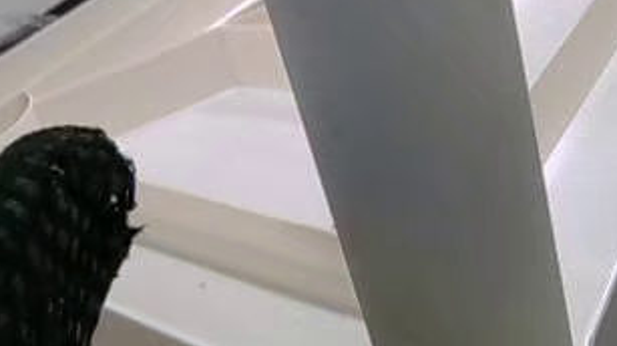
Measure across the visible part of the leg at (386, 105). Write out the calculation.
Actual size ~ 3.1 cm
Edge pixels: (303, 126), (523, 71)
Apparent size = sqrt((523 - 303)**2 + (126 - 71)**2) = 227 px
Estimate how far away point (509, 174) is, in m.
0.112
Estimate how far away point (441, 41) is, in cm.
10.2
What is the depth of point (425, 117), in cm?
10.5
